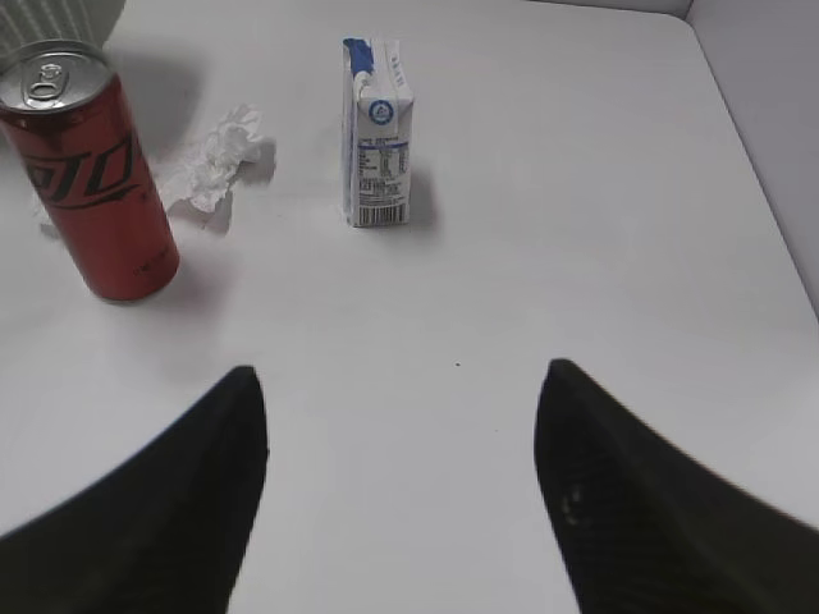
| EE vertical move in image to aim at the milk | Up |
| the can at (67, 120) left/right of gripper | Left |
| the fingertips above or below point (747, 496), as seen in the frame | Above |
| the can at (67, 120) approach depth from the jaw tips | 18.4 cm |
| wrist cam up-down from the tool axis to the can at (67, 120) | 2.4 cm up |
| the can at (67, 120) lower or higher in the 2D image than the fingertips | Higher |
